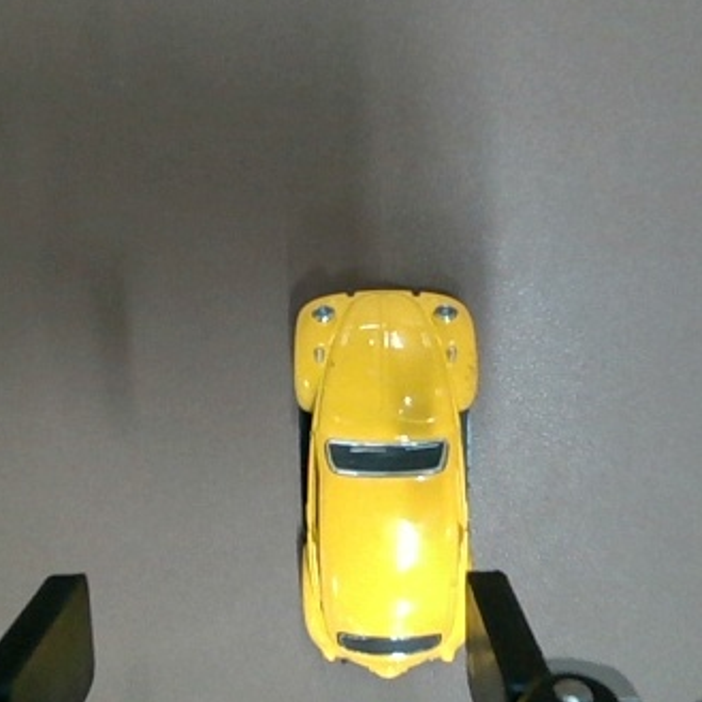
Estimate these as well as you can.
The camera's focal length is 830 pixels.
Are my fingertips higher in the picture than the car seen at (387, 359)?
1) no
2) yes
1)
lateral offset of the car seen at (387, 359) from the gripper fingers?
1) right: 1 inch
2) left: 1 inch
1)
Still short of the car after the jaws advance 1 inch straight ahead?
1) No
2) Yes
2)
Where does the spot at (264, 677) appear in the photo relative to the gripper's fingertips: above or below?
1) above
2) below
2)
